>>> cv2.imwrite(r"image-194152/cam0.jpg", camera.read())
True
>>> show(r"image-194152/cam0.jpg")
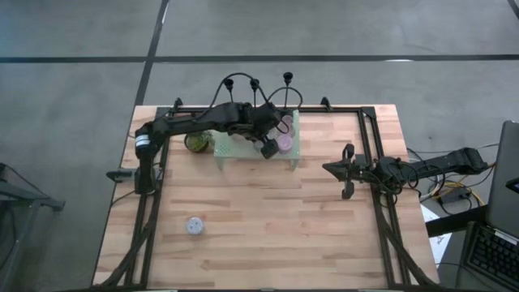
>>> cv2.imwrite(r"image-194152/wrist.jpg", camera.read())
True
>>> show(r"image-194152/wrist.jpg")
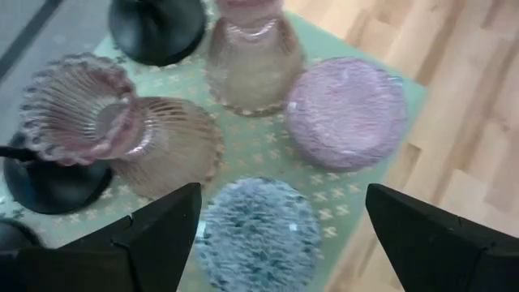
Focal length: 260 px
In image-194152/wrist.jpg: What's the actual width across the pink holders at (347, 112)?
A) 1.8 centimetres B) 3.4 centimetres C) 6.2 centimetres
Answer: C
